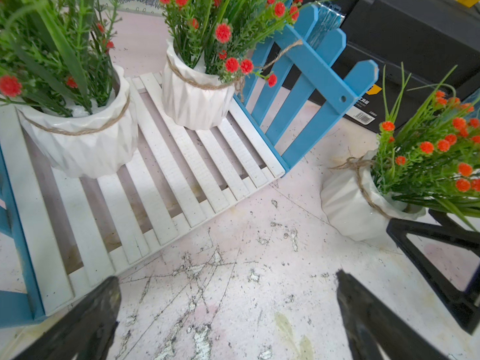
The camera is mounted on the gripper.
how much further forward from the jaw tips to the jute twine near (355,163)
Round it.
18 centimeters

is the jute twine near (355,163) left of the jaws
no

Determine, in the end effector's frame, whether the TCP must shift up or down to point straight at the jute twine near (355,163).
down

